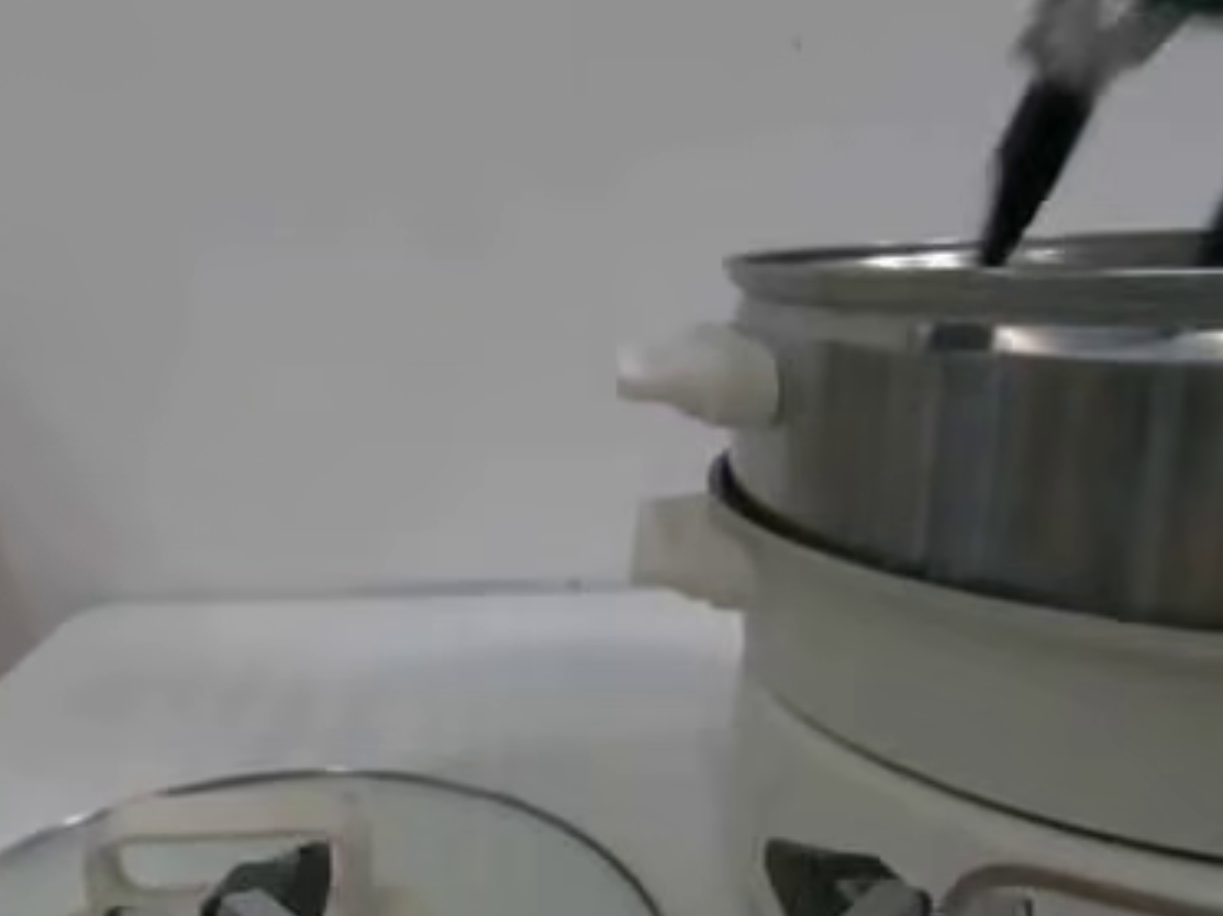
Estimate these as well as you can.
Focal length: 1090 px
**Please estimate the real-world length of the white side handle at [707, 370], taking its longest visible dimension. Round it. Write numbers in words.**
Five centimetres.

